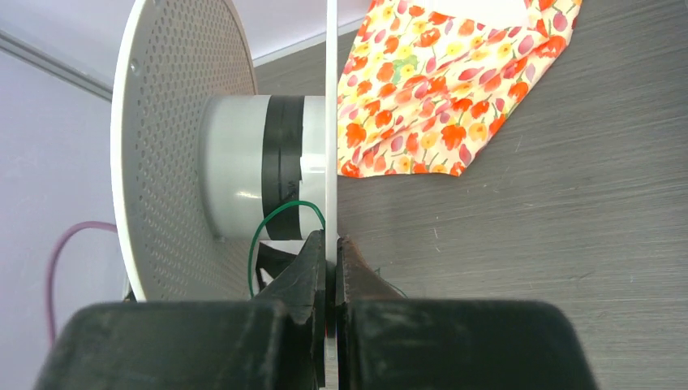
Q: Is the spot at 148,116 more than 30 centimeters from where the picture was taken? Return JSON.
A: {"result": false}
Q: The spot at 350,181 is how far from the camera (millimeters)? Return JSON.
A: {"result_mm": 644}
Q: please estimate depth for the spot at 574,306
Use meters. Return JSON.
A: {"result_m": 0.460}
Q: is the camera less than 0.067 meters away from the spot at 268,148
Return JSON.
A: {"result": false}
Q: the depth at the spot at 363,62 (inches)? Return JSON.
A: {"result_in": 26.8}
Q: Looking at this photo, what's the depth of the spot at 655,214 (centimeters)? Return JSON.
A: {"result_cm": 44.7}
